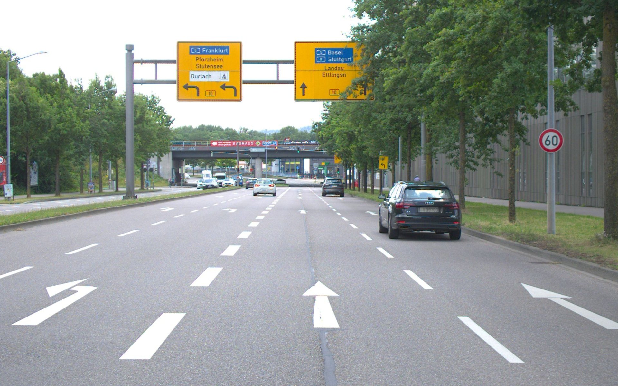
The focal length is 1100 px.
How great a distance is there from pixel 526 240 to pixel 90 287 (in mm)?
12978

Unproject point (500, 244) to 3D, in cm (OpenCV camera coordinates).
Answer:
(457, 130, 2614)

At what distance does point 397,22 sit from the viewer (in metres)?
48.2

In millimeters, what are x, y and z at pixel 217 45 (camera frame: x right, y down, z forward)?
(-4433, -7042, 54591)

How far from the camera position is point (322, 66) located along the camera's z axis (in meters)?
54.6

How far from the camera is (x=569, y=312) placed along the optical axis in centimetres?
1252

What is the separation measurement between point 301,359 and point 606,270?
9768 mm

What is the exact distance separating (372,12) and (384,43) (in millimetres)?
2298

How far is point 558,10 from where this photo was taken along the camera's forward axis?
79.4ft

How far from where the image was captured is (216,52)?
54592 millimetres

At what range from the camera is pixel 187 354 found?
9195mm

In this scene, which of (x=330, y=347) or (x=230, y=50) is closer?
(x=330, y=347)

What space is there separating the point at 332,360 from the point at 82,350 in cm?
218

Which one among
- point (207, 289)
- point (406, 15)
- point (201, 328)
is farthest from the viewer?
point (406, 15)

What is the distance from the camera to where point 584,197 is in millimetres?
51645

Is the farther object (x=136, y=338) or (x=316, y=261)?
(x=316, y=261)

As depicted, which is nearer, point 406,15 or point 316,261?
point 316,261

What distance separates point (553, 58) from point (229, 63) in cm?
2577

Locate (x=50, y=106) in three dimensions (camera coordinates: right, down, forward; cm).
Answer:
(-1862, -591, 7991)

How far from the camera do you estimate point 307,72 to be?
5461 cm

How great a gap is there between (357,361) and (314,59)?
46.3 m

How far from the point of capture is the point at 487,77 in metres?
31.5

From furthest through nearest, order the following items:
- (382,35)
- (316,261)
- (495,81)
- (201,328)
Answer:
(382,35)
(495,81)
(316,261)
(201,328)
